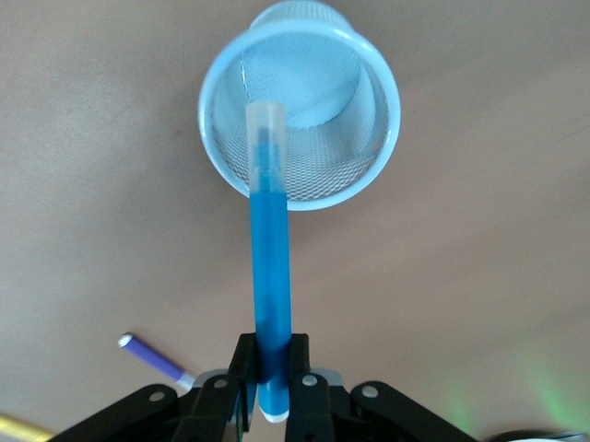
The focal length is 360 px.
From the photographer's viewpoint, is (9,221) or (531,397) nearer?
(9,221)

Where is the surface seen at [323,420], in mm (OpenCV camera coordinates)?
(7, 51, 91)

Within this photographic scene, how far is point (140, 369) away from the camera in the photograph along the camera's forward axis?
1.584ft

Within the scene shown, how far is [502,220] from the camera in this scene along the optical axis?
1.003 feet

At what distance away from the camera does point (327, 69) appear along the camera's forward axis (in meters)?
0.232

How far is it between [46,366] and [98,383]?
0.071 meters

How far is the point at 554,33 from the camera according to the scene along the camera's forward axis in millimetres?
218

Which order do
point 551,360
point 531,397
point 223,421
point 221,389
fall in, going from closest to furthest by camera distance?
point 223,421 → point 221,389 → point 551,360 → point 531,397

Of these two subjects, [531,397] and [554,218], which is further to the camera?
[531,397]

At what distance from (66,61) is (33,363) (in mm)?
441

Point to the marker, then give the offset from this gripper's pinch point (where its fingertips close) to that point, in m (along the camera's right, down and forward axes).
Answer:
(273,267), offset (0.002, -0.042, -0.025)

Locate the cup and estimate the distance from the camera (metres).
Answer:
[300, 116], 0.254 metres

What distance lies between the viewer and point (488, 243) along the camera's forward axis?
1.055 feet

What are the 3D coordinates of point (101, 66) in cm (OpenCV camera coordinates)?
(-13.4, -10.7, 24.2)

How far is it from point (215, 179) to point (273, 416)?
19.6 cm

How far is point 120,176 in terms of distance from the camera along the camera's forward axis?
0.296 metres

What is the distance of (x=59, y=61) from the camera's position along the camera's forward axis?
0.241 meters

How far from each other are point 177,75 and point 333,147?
12.0cm

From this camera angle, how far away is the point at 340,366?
18.01 inches
